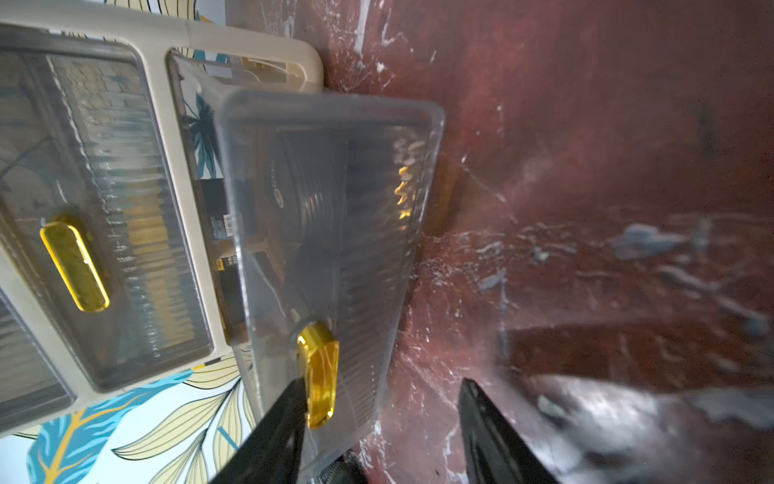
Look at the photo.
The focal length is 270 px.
Centering the tool tip on the gold handle at 318,347 calls for a sideways translation of 0.021m to the left.
